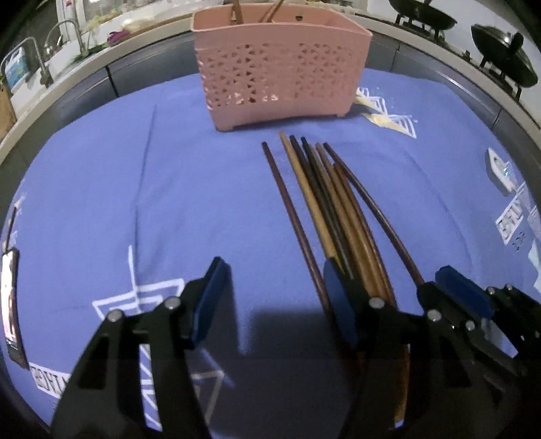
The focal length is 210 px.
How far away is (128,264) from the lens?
11.9 centimetres

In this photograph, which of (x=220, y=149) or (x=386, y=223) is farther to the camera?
(x=220, y=149)

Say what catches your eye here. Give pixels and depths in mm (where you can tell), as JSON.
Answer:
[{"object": "phone", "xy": [12, 304]}, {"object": "pink perforated basket", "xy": [280, 68], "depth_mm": 145}]

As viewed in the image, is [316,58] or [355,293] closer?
[355,293]

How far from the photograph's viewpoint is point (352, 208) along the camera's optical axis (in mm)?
143

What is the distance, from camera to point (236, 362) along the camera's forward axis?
9.8cm

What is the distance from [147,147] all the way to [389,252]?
23.8 centimetres

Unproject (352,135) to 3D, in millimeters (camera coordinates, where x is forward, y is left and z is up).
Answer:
(191, -80, 80)

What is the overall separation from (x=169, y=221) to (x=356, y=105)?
24.7cm

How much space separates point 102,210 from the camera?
0.141 m

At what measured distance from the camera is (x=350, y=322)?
71 millimetres

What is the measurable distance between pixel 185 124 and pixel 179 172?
0.073 meters

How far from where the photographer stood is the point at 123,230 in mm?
132

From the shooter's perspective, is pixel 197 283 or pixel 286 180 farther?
pixel 286 180

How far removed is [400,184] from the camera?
162 mm

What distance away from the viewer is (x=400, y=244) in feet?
0.433

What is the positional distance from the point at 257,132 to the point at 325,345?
0.183 m

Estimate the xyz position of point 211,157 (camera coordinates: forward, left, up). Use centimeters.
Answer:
(17.0, 5.4, 4.9)
